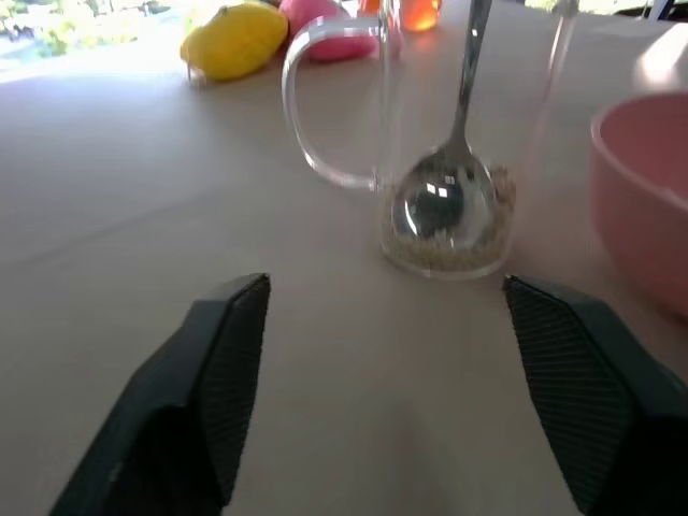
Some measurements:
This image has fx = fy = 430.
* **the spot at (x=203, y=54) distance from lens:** 37.5 cm
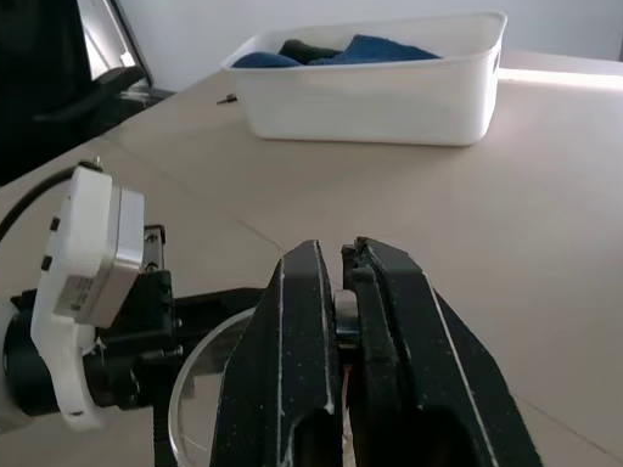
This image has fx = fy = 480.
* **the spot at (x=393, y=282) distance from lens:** 7.5 cm
